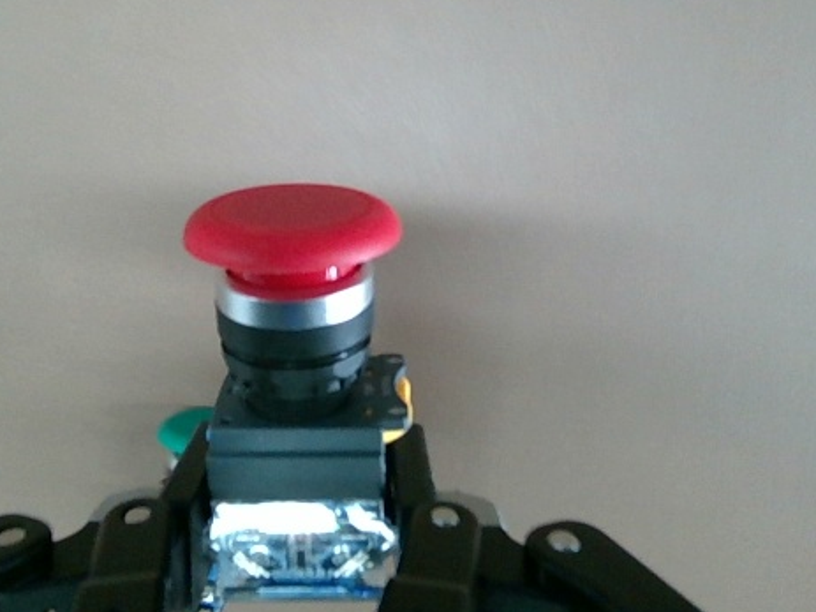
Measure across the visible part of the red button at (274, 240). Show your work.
Physical span ≈ 4.1 cm
Endpoints: (184, 240), (399, 240)
Span in pixels = 399 - 184 = 215 px
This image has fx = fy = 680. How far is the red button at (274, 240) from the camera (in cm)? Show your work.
Depth = focal length * physical span / span in pixels = 680 * 4.1 / 215 = 13.0 cm
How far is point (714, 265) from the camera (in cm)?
29.3
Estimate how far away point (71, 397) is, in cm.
31.0
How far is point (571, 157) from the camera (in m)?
0.291
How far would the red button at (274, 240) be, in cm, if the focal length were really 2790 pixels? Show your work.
Depth = focal length * physical span / span in pixels = 2790 * 4.1 / 215 = 53.2 cm
